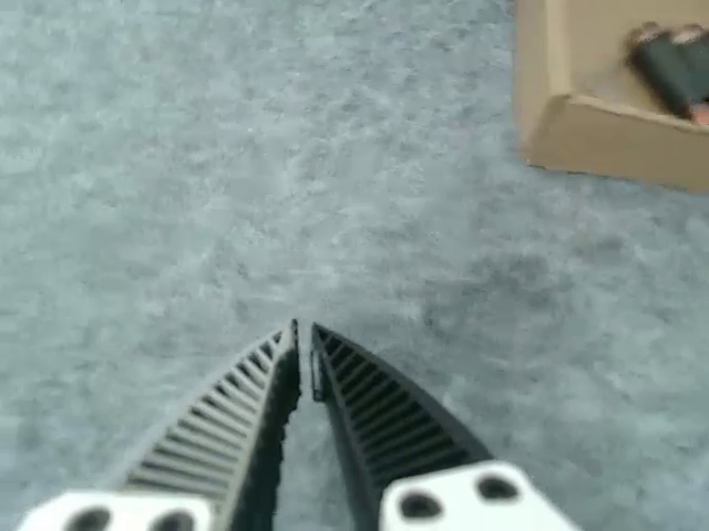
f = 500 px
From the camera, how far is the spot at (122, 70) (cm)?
roughly 21.5cm
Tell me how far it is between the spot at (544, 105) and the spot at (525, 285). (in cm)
roughly 6.3cm
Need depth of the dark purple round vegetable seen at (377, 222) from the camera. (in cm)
dark purple round vegetable not found
